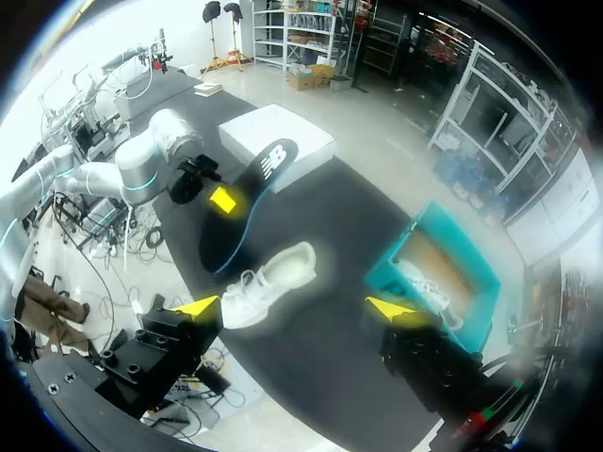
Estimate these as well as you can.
Question: Give the 3D distance separating the insole located at [250, 198] and the teal shoebox located at [439, 272]. (Unit: mm)
Answer: Approximately 633 mm

Question: So how far away from us is the spot at pixel [154, 262] in this picture? (Unit: mm)
Answer: Approximately 1263 mm

Question: Between the spot at pixel [320, 142] and the spot at pixel [154, 148], how far is it? (Unit: mm)
Answer: Approximately 524 mm

Question: Say the depth of the teal shoebox located at [439, 272]. (Unit: mm)
Answer: Approximately 532 mm

